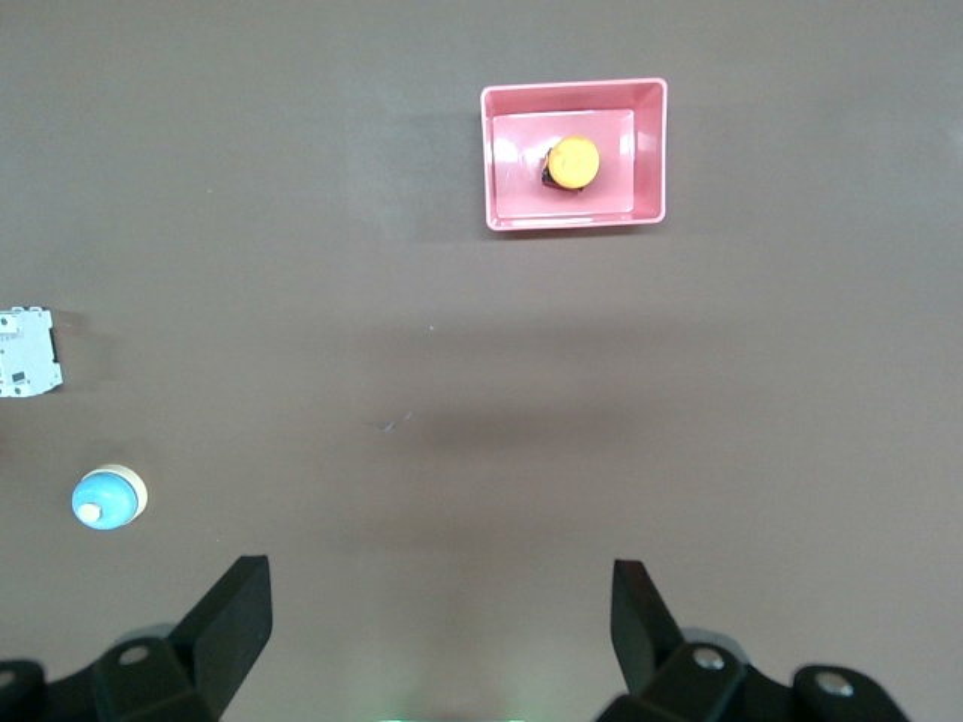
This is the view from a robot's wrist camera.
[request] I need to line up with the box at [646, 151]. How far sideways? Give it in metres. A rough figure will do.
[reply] 0.15 meters right
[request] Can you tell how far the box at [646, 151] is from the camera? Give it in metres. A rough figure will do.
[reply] 0.49 meters
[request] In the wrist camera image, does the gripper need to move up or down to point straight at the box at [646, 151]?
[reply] up
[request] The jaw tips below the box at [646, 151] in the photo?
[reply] yes
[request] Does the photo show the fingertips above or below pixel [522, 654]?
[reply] above
